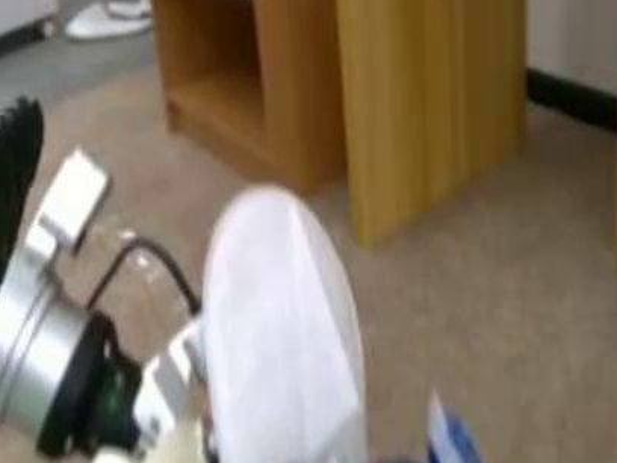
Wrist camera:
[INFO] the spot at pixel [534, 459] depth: 81.0 centimeters
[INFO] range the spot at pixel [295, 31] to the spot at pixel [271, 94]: 8.5 centimeters
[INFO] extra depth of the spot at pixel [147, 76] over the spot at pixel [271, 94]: 60.6 centimeters
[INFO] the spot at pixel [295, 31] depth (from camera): 115.9 centimeters
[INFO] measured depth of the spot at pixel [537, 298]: 99.7 centimeters
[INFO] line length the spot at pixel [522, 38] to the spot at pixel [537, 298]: 40.4 centimeters
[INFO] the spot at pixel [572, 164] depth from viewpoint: 122.7 centimeters
